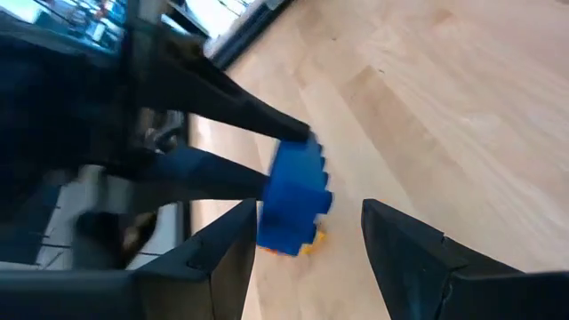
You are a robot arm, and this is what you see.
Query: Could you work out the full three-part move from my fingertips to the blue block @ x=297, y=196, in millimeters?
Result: left by 6 millimeters, up by 8 millimeters and back by 3 millimeters
